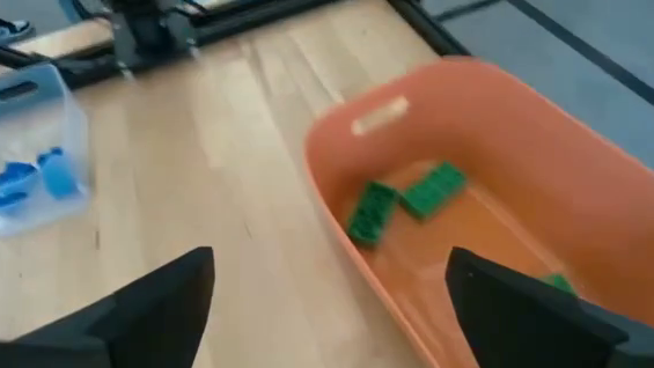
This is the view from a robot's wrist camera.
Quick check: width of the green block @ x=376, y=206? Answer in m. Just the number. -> 0.033
